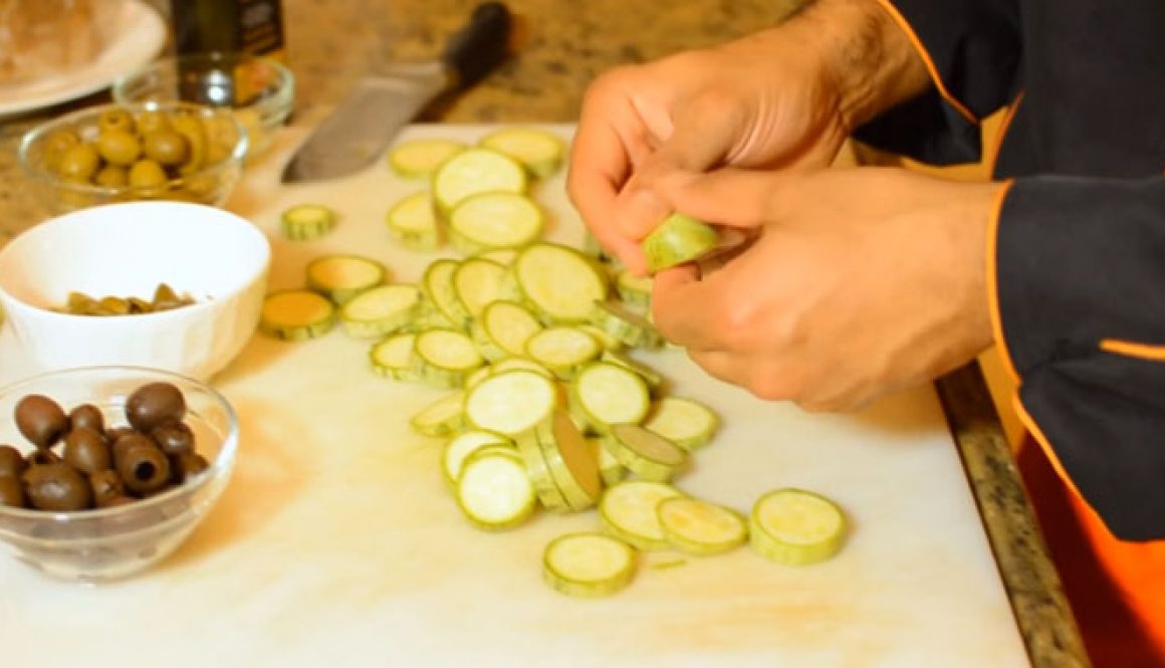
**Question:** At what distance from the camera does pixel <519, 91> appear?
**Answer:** 123.8 centimetres

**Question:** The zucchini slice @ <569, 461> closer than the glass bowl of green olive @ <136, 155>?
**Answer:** yes

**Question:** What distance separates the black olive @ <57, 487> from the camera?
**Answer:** 82.3 centimetres

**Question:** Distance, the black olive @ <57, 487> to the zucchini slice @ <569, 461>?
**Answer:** 18.8 centimetres

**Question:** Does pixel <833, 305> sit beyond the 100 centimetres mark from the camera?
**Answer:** no

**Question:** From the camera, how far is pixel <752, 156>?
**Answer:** 98.0 centimetres

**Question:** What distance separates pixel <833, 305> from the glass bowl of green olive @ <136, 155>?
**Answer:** 37.1 centimetres

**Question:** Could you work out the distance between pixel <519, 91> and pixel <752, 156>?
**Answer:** 28.3 centimetres

